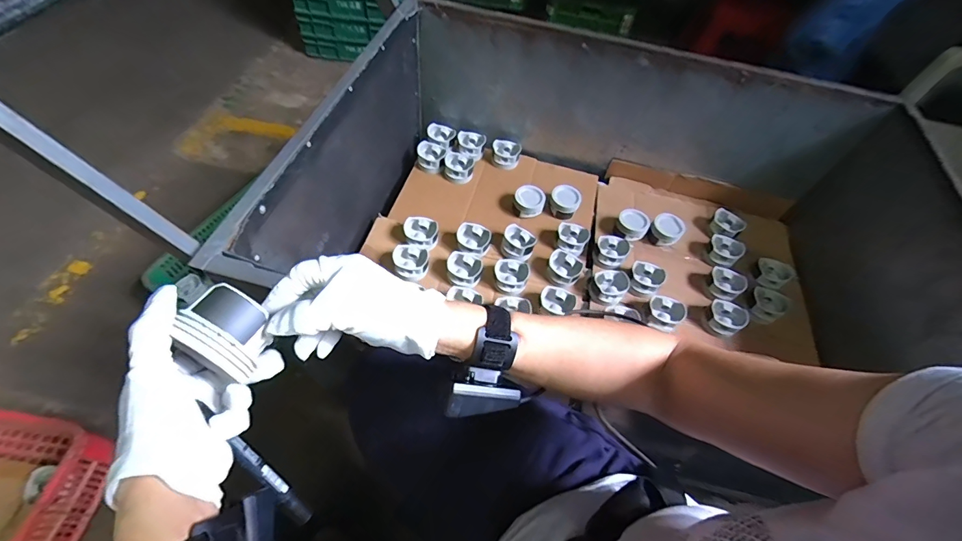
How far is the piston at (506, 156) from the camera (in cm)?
111.9
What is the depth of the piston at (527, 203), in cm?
103.3
